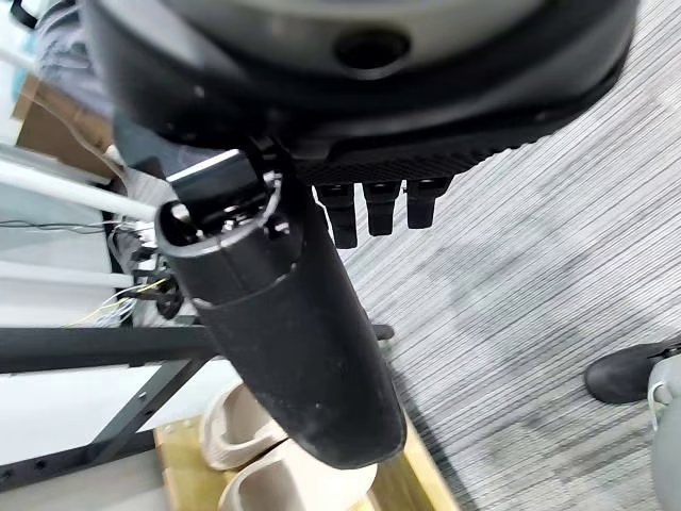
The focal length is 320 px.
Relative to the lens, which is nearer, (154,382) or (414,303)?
(154,382)

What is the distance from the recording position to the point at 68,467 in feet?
1.320

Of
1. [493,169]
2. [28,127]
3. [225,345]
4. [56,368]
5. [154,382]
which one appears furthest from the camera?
[28,127]

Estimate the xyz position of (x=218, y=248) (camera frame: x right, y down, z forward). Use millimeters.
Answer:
(-21, -3, 55)

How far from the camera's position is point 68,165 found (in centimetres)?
145.2

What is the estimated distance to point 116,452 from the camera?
0.432 metres

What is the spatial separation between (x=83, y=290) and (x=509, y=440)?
1406 millimetres

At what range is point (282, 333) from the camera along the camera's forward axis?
2.56 inches

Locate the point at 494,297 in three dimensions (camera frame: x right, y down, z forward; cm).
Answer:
(28.1, 6.0, 57.8)

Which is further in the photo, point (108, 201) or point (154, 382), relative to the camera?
point (108, 201)

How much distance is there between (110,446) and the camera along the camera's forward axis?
401 millimetres

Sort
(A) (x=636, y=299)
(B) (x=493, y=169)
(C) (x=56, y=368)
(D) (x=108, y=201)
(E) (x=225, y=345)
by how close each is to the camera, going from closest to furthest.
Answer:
1. (E) (x=225, y=345)
2. (C) (x=56, y=368)
3. (A) (x=636, y=299)
4. (B) (x=493, y=169)
5. (D) (x=108, y=201)

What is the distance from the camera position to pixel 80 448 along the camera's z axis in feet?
1.377

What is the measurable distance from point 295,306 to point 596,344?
60.2 cm

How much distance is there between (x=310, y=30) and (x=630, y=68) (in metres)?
0.737

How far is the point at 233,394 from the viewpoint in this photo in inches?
15.78

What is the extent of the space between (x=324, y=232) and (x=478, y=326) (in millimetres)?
589

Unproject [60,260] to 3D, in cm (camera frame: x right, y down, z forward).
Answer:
(-103.0, -1.3, 117.8)

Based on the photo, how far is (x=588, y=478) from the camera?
0.473 metres

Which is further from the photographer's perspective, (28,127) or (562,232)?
(28,127)

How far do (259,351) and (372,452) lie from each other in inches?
1.87

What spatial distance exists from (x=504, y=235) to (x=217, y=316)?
61.5 cm

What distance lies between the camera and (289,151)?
57 millimetres
